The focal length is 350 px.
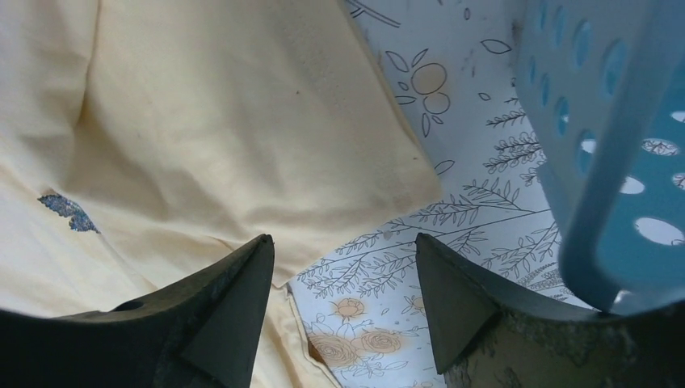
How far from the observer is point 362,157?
0.500ft

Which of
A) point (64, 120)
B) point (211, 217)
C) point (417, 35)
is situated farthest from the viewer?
point (211, 217)

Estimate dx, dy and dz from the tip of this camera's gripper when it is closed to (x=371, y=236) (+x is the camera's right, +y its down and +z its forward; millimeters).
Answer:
(14, 1, 30)

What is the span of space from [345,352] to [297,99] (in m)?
0.188

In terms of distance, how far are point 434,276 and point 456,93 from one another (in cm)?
6.7

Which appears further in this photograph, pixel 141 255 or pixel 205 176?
pixel 141 255

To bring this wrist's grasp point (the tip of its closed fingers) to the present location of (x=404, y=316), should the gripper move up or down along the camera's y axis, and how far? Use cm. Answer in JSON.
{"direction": "down", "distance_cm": 5.5}

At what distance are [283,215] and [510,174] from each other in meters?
0.108

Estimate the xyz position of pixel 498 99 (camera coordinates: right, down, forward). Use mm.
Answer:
(57, -36, 129)

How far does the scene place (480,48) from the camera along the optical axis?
4.71 inches

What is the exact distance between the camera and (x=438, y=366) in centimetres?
11.5

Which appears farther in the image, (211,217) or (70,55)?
(211,217)

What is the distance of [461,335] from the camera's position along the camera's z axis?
3.57 inches

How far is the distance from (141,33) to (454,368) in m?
0.161

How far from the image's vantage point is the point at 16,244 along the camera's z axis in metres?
0.231

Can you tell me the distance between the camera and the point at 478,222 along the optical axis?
164 mm

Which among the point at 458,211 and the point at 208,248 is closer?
the point at 458,211

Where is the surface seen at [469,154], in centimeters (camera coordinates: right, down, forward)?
(5.1, -1.8, 14.4)

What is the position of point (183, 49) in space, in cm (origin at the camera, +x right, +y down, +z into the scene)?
(-6.3, -5.8, 13.6)

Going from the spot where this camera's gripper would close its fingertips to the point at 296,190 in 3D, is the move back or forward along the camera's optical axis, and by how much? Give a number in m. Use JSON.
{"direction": "forward", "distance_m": 0.019}

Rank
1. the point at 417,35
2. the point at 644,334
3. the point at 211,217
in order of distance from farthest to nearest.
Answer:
the point at 211,217
the point at 417,35
the point at 644,334

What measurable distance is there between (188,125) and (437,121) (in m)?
0.108

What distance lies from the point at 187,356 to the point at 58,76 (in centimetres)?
13.3

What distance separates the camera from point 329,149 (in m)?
0.152

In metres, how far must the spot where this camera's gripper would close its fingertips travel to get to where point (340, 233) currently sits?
0.032

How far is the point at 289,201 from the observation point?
0.569 feet

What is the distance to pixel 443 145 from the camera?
143 mm
